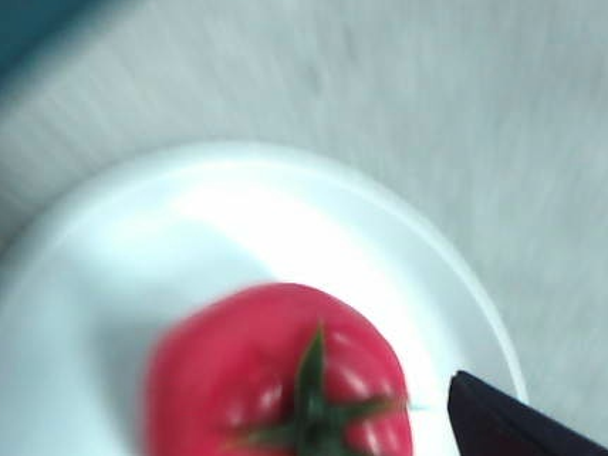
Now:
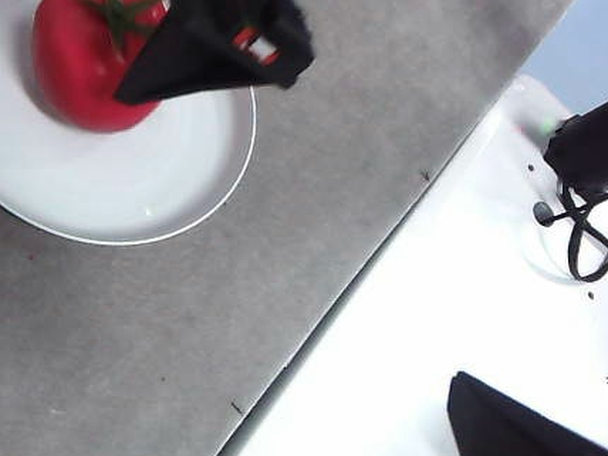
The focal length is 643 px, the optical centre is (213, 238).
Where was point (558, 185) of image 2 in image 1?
out of view
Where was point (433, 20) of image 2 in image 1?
out of view
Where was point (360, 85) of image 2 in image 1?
out of view
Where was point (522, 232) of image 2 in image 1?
out of view
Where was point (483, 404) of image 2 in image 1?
on the gripper
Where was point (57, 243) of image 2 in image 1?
out of view
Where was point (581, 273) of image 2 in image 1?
out of view
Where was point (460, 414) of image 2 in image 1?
on the gripper
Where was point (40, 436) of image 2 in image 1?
out of view
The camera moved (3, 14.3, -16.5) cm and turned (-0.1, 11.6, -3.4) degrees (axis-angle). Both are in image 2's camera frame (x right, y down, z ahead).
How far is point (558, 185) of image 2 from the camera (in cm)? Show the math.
In image 1: out of view, so can't triangulate
Depth: about 50.6 cm
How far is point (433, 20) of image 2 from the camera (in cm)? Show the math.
In image 1: out of view, so can't triangulate
Depth: about 51.1 cm
